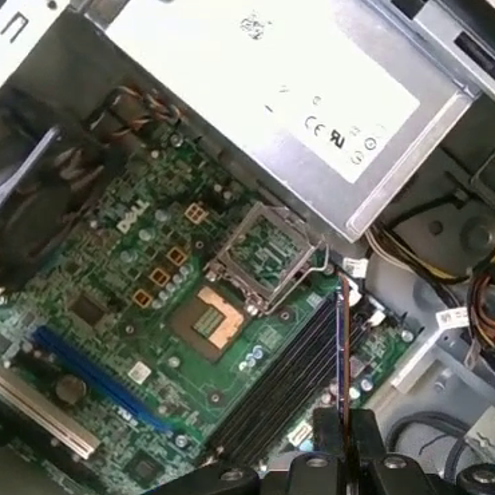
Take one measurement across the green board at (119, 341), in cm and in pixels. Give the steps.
Actual span ≈ 24.1 cm
Edges: (27, 458), (244, 187)
Apparent span = √((244 − 27)² + (458 − 187)²) = 347 px
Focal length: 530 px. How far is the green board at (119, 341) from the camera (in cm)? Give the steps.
Depth = focal length × actual span ÷ apparent span = 530 × 24.1 ÷ 347 = 36.8 cm
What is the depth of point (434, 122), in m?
0.213
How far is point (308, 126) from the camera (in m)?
0.211
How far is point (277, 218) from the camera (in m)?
0.332
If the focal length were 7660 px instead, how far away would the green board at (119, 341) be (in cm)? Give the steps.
Depth = focal length × actual span ÷ apparent span = 7660 × 24.1 ÷ 347 = 532.0 cm
